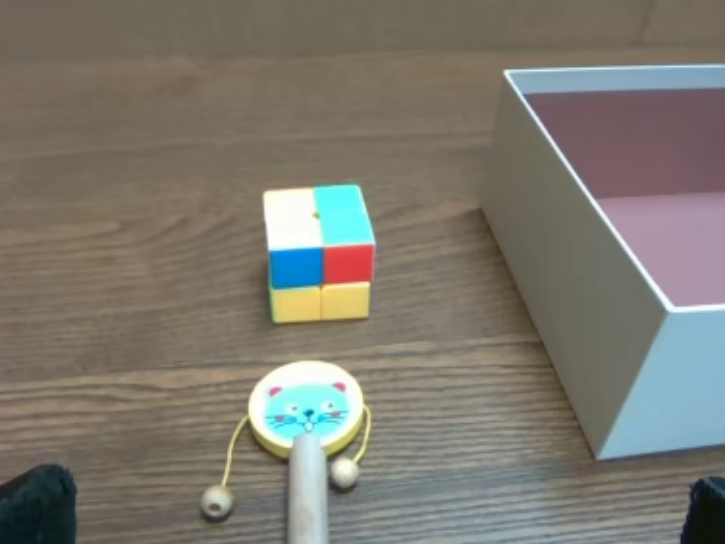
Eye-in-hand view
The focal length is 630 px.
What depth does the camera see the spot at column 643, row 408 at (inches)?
Maybe 9.3 in.
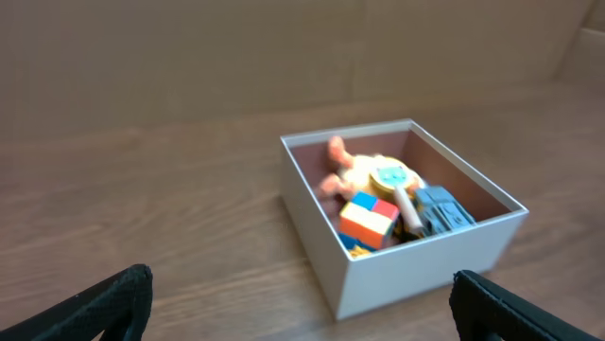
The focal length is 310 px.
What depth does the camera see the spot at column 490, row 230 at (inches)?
Maybe 11.0 in.
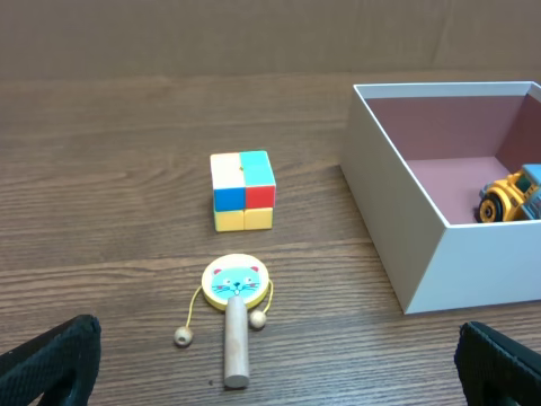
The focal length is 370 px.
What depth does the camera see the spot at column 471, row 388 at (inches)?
Maybe 3.4 in.
